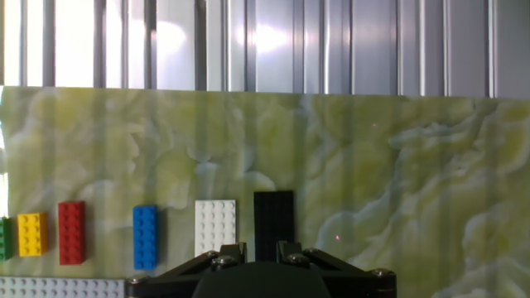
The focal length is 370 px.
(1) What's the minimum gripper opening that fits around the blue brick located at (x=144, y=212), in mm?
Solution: 19 mm.
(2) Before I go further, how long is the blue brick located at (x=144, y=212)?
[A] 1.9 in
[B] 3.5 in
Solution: A
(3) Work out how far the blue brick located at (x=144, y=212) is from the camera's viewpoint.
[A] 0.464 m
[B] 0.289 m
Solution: B
